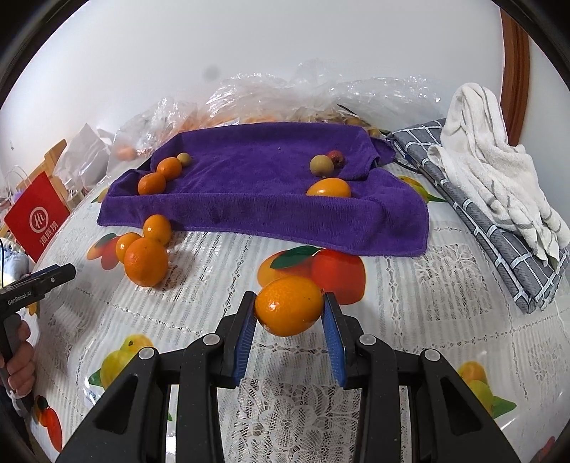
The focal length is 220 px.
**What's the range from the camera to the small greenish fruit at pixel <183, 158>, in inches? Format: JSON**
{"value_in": 11.3}

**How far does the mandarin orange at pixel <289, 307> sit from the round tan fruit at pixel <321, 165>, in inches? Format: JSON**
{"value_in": 7.2}

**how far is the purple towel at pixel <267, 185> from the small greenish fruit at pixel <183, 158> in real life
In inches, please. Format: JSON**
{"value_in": 6.1}

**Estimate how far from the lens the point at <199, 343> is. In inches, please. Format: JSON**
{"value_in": 2.9}

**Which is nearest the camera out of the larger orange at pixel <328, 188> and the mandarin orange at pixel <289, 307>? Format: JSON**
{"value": "mandarin orange"}

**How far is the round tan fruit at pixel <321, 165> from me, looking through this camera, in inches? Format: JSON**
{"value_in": 9.4}

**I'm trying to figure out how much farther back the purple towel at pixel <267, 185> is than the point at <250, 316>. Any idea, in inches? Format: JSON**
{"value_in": 5.7}

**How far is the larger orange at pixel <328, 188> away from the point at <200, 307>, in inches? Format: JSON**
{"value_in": 5.8}

